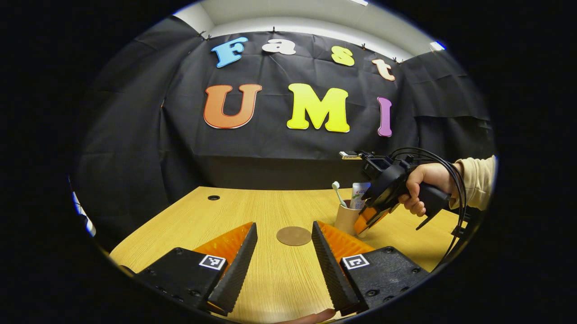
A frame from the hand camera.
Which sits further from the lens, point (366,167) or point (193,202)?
Comparing how far point (193,202) and point (366,167) are from the camera, the farther is point (193,202).
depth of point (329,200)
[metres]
Point (329,200) sits 0.572 m from the camera.
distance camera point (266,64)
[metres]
The camera's distance to point (266,64) comes out to 0.607 m.
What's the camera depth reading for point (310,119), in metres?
The camera sees point (310,119) at a depth of 0.665 m.
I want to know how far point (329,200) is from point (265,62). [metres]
The straight-line distance between point (329,200) and point (265,62) is 0.878 m.
